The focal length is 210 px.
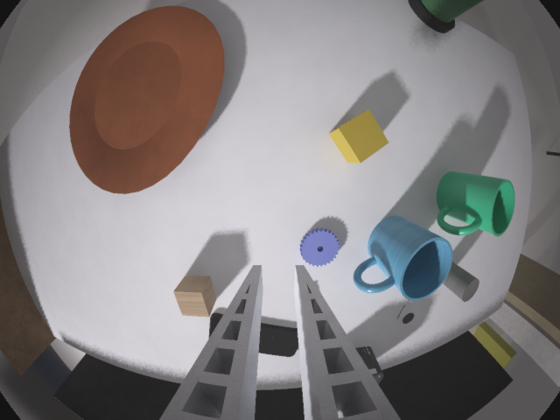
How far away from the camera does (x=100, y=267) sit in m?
0.251

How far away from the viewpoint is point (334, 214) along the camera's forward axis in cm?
23.5

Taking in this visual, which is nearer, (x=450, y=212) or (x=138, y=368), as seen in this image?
(x=450, y=212)

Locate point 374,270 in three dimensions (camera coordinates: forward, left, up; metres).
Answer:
(0.254, -0.129, -0.083)

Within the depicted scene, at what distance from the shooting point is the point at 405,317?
27.7 cm

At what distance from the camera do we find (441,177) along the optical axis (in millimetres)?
226

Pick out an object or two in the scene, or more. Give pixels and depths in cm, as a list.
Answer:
- mug (397, 253): 17.8 cm
- plate (146, 98): 19.4 cm
- cube (359, 137): 17.8 cm
- cylinder (461, 283): 20.3 cm
- gear (317, 241): 23.3 cm
- phone (269, 338): 26.8 cm

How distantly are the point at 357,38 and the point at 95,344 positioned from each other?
32.45 inches

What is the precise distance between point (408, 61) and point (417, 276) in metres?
0.279

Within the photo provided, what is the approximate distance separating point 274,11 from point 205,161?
0.213m

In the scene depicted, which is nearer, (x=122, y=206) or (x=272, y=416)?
(x=122, y=206)

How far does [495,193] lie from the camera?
131mm

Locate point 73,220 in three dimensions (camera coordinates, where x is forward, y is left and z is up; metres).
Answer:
(0.232, 0.356, -0.019)

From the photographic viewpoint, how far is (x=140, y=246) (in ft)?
0.793

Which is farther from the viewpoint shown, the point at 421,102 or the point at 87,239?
the point at 87,239

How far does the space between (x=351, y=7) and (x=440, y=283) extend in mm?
361

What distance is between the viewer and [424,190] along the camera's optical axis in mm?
230

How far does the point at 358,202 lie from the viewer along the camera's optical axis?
232 mm
